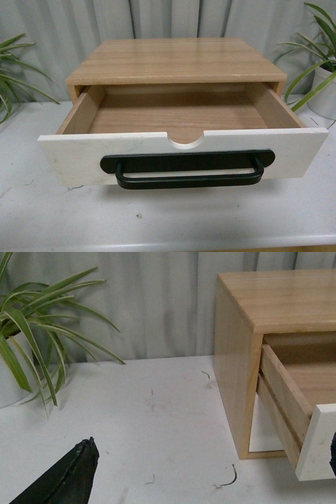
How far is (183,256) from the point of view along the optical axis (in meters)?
0.561

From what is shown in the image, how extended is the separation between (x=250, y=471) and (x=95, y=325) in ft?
1.422

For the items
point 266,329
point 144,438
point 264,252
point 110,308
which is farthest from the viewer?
point 110,308

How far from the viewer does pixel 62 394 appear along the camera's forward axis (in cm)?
58.0

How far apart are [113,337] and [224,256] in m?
0.293

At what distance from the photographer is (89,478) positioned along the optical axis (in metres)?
0.095

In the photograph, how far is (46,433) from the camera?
487 mm

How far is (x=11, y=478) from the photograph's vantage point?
1.351ft

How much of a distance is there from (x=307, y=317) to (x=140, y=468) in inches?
11.48

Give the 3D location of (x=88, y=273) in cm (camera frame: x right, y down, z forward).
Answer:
(-15.4, -20.3, 56.8)

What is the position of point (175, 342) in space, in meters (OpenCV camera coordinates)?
(0.018, -0.081, 0.671)

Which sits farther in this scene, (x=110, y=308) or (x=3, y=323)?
(x=110, y=308)

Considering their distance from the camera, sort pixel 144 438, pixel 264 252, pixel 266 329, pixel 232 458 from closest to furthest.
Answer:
pixel 266 329 < pixel 232 458 < pixel 144 438 < pixel 264 252

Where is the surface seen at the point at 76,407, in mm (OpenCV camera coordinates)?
(-168, 54, 544)

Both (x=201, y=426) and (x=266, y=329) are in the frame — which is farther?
(x=201, y=426)

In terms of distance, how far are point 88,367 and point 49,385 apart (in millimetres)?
176

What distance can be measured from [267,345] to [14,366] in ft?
1.238

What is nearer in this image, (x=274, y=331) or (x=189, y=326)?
(x=274, y=331)

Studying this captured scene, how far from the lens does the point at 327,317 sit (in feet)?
1.026

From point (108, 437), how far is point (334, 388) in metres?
0.335

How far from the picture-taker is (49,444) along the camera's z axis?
1.526ft

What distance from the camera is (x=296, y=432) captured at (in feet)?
0.798

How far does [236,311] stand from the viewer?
1.264ft
